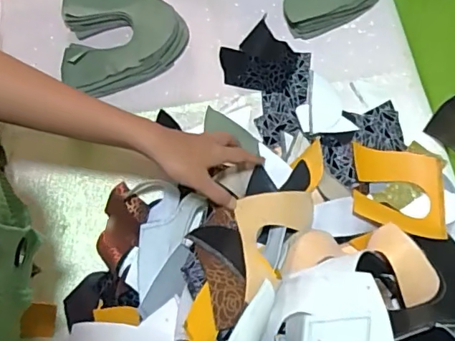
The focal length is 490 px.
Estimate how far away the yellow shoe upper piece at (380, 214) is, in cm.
61.7
